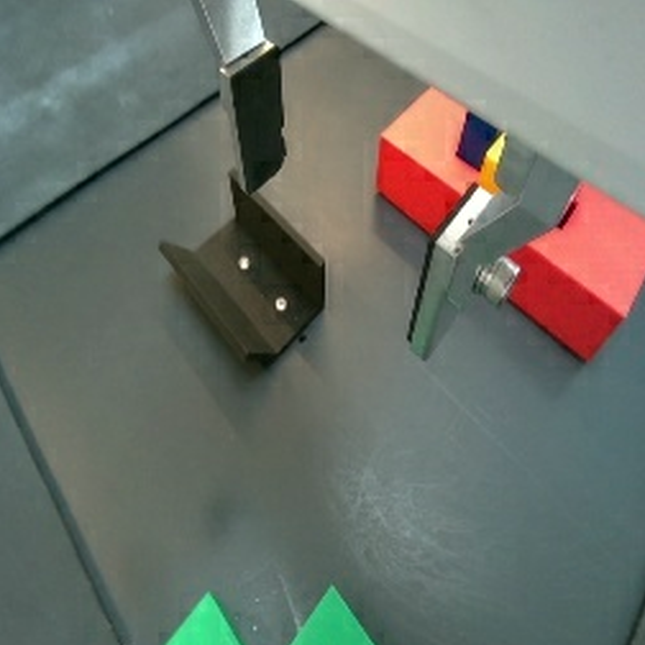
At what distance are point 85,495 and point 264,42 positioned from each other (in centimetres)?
26.8

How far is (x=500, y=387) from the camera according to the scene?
32.9 centimetres

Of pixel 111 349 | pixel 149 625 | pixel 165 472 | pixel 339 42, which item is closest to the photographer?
pixel 149 625

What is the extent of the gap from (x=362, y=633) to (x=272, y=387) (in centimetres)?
15.1

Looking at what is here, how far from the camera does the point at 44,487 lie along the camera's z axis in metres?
0.281

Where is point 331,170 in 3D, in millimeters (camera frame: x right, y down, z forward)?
(10, -126, 440)

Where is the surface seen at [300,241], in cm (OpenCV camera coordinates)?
(-1.8, -5.0, 32.9)

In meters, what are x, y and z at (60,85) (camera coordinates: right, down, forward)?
(-0.272, -0.184, 0.406)

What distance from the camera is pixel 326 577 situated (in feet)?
0.876

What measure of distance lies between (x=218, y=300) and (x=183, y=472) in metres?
0.105

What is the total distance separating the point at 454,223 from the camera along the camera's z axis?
0.115 metres

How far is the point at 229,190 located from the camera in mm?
424

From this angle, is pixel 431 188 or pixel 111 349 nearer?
pixel 111 349

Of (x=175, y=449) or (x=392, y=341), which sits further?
(x=392, y=341)

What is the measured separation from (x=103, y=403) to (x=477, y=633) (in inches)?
11.85

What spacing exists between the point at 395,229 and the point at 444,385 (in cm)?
13.4

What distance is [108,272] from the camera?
0.375 metres

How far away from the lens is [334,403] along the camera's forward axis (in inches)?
12.67

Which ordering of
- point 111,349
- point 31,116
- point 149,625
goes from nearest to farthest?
point 149,625
point 111,349
point 31,116

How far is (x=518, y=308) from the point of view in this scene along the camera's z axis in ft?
1.191

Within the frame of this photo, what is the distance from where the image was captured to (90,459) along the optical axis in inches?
11.76

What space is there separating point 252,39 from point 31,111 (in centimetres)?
36.7
